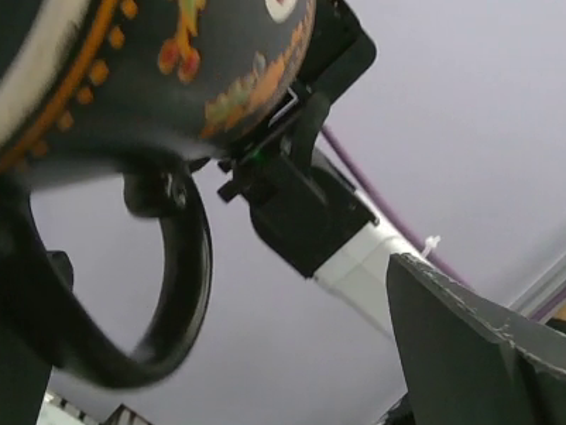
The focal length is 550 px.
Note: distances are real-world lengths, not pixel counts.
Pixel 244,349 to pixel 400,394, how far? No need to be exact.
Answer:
23 centimeters.
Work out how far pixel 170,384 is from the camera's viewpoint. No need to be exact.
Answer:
75 centimeters.
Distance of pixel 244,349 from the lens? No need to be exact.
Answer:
74 centimeters.
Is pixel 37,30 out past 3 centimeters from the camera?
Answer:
Yes.
